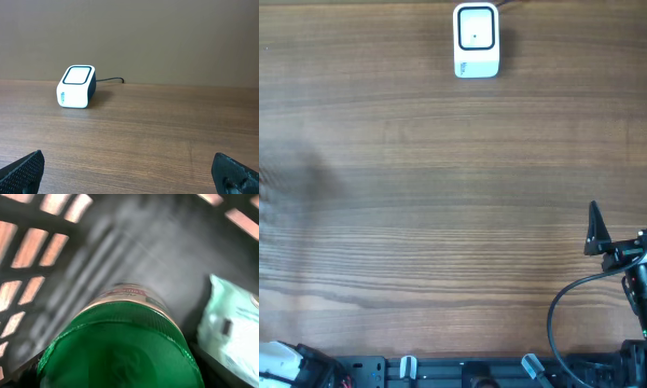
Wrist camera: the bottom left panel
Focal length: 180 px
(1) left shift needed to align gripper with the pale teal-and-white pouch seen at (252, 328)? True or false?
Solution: false
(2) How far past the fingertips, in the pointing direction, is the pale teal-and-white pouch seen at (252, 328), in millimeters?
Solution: 15 millimeters
